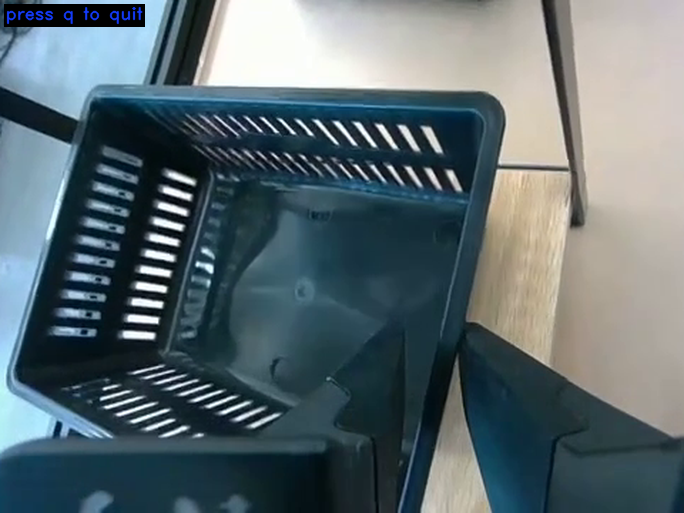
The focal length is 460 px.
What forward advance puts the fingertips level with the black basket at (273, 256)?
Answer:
76 mm
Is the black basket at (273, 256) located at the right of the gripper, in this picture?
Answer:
no
